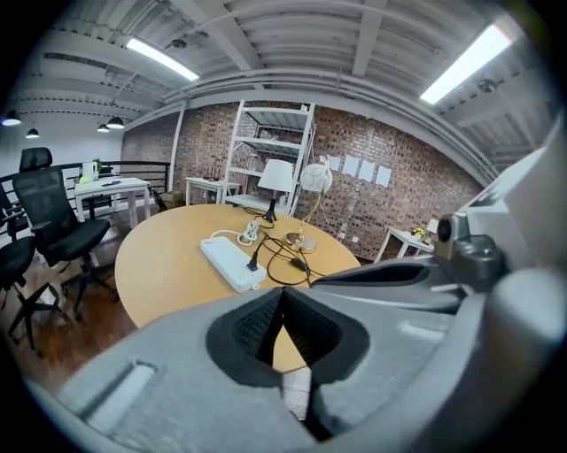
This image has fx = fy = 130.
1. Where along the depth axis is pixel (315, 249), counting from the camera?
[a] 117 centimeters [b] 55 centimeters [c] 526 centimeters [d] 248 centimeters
b
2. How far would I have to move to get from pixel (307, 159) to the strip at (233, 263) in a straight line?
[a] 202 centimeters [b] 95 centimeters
a
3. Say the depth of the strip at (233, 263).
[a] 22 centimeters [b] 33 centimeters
b
